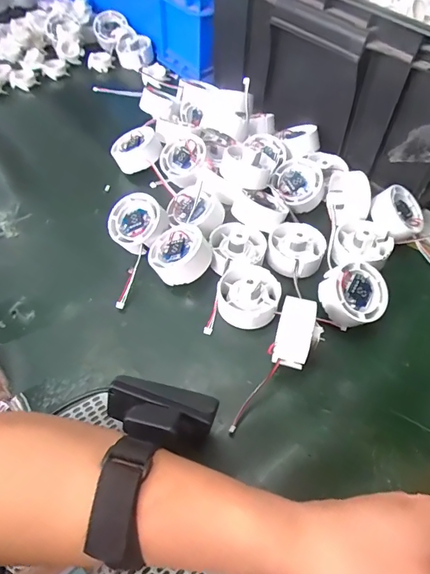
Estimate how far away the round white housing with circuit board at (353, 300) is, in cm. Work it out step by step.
Opposite edges: (317, 296), (388, 296)
Actual span ≈ 6.3 cm
Span in the image = 388 - 317 = 71 px
Focal length ≈ 410 px
Depth = focal length × actual span / span in the image = 410 × 6.3 / 71 = 36.4 cm
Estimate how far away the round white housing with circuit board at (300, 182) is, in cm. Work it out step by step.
Opposite edges: (297, 158), (297, 214)
Actual span ≈ 6.0 cm
Span in the image = 214 - 158 = 56 px
Depth = focal length × actual span / span in the image = 410 × 6.0 / 56 = 43.9 cm
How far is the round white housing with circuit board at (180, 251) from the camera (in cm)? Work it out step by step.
Opposite edges: (156, 273), (203, 235)
Actual span ≈ 5.6 cm
Span in the image = √((203 - 156)² + (273 - 235)²) = 60 px
Depth = focal length × actual span / span in the image = 410 × 5.6 / 60 = 38.3 cm
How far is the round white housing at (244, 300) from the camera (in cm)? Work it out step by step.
Opposite edges: (248, 263), (248, 330)
Actual span ≈ 5.9 cm
Span in the image = 330 - 263 = 67 px
Depth = focal length × actual span / span in the image = 410 × 5.9 / 67 = 36.1 cm
